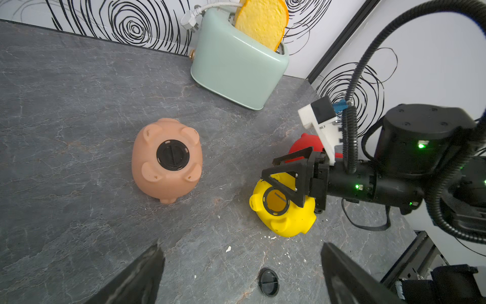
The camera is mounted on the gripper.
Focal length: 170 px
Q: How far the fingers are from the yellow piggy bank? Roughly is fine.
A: 21 centimetres
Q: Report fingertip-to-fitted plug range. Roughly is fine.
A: 18 centimetres
